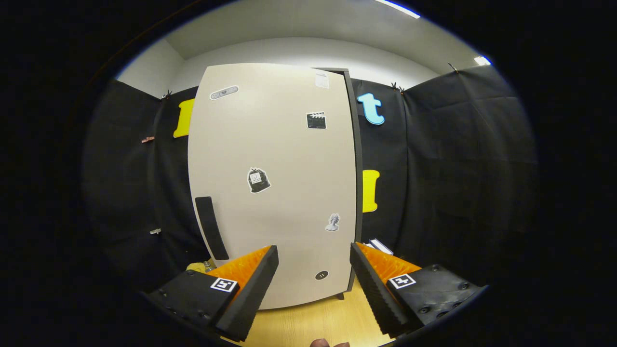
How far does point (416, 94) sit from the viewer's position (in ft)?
2.38

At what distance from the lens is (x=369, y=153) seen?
89.2 cm

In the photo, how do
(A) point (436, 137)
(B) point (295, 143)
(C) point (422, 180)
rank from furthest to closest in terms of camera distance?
(C) point (422, 180), (A) point (436, 137), (B) point (295, 143)

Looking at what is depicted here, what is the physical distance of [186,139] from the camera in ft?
2.27

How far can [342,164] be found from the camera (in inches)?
12.91

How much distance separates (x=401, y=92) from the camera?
84.6 centimetres

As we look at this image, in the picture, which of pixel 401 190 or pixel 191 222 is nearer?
pixel 191 222

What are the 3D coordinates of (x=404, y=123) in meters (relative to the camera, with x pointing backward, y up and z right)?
(-0.885, 0.441, 0.630)

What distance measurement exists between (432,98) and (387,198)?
0.82 meters

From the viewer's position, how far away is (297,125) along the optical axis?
0.28 metres

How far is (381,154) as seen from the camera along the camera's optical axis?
89.9 centimetres

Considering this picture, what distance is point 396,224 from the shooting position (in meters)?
0.96

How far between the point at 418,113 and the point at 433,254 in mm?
1032

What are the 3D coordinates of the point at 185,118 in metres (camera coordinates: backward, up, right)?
(-0.679, 0.440, -0.794)

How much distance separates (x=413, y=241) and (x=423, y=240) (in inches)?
3.62

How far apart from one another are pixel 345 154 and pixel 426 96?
35.73 inches

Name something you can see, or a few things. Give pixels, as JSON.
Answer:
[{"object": "shoe cabinet", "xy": [272, 183]}, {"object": "dark vertical handle strip", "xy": [211, 227]}]
